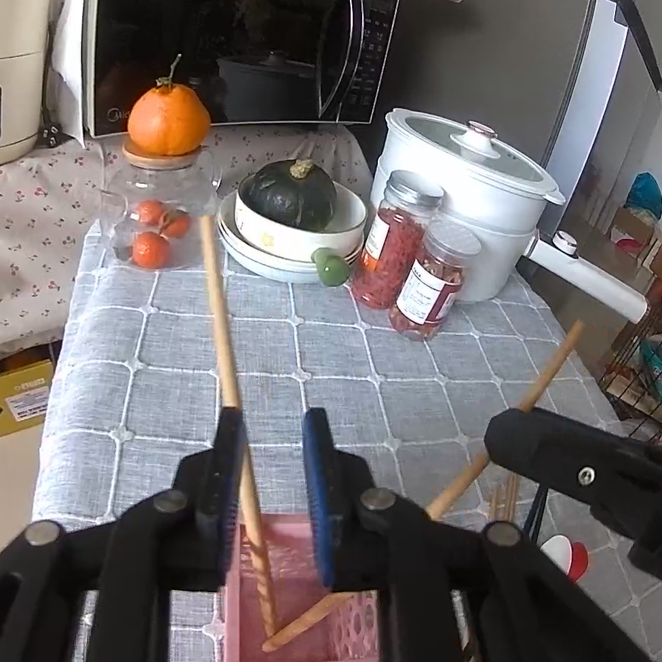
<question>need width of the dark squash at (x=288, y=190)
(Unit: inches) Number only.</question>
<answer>4.0</answer>
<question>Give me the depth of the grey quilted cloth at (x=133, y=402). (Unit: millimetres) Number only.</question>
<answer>314</answer>
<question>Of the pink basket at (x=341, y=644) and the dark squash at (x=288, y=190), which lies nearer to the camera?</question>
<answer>pink basket</answer>
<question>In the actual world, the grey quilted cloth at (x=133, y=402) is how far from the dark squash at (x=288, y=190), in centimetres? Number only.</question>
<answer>26.1</answer>
